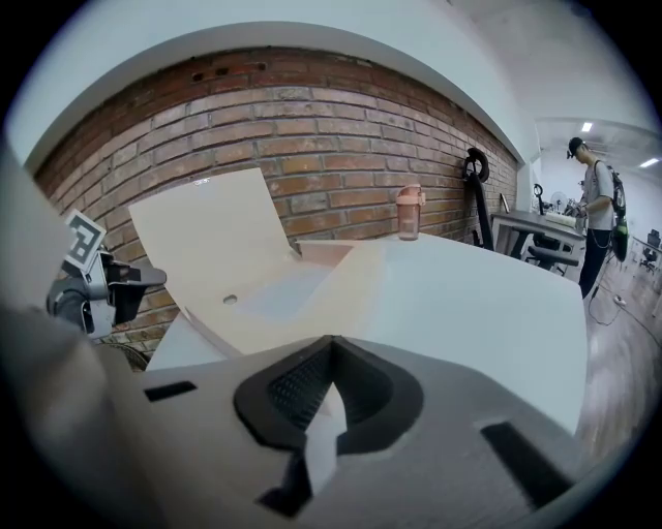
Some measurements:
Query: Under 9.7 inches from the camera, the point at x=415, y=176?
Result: no
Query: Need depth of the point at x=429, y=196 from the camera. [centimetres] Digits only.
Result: 62.5
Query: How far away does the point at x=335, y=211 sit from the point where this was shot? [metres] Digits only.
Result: 0.486
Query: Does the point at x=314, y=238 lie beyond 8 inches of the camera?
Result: yes
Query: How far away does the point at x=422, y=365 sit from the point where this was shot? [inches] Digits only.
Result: 2.6
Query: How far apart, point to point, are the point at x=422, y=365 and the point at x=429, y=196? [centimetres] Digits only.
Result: 77.0
